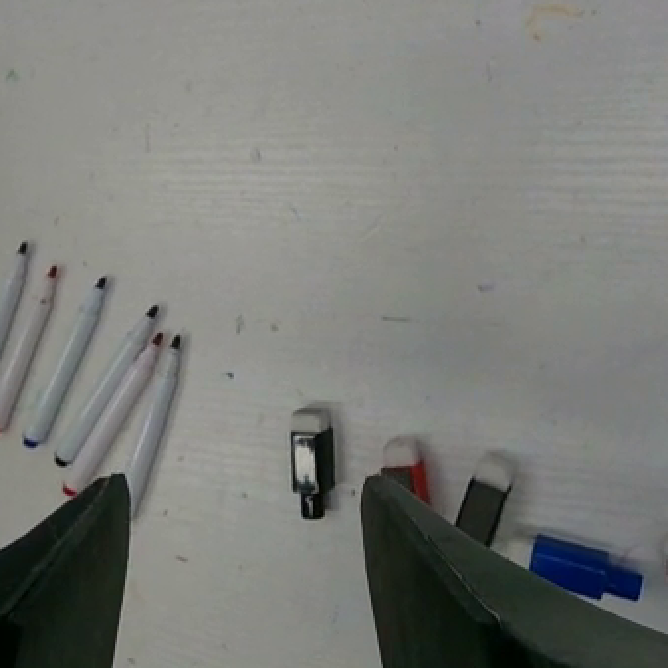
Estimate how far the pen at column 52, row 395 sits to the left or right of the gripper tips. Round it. left by 9 cm
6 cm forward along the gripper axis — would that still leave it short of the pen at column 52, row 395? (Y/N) Y
